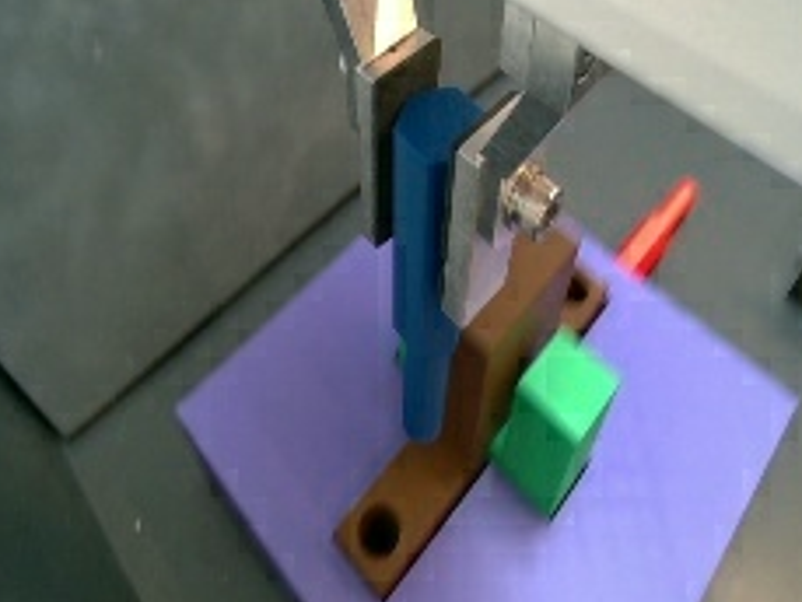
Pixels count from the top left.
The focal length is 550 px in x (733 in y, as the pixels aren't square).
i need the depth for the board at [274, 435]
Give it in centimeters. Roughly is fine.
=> 28 cm
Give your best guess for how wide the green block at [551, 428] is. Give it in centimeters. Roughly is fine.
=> 3 cm
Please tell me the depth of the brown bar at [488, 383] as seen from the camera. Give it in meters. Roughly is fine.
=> 0.22 m
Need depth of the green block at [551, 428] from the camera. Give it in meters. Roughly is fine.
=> 0.22 m
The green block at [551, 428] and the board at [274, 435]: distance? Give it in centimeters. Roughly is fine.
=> 14 cm
